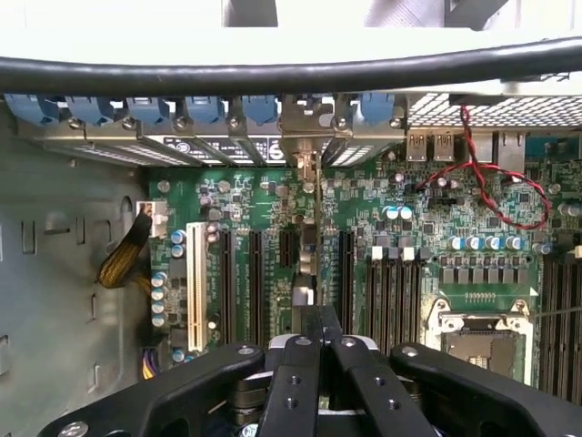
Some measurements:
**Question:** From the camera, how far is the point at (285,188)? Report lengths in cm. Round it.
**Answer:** Roughly 25 cm.

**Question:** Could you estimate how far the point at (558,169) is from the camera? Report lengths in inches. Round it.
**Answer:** About 10 in from the camera.

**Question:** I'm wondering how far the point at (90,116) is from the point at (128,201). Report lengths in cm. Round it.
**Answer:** About 12 cm.

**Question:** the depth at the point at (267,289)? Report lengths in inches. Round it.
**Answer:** Its depth is about 10 in.

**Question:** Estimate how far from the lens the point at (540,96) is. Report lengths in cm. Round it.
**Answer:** The depth is 10 cm.

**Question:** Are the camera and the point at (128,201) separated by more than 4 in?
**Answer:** Yep

